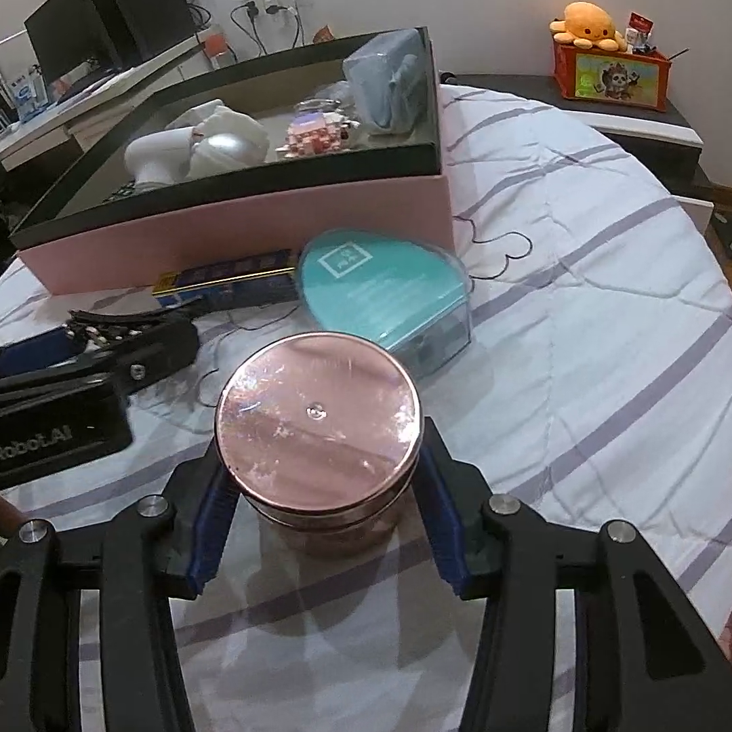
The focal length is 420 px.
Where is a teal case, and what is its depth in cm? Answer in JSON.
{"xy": [384, 293], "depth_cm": 13.9}
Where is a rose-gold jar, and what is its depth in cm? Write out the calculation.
Location: (320, 428)
Edge pixels: (215, 423), (420, 438)
Size in the image = √((420 - 215)² + (438 - 423)²) = 206 px
Physical size ≈ 4.8 cm
Depth = focal length × physical size / size in the image = 420 × 4.8 / 206 = 9.8 cm
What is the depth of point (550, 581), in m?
0.053
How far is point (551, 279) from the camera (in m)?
0.156
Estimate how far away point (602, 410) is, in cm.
11.6
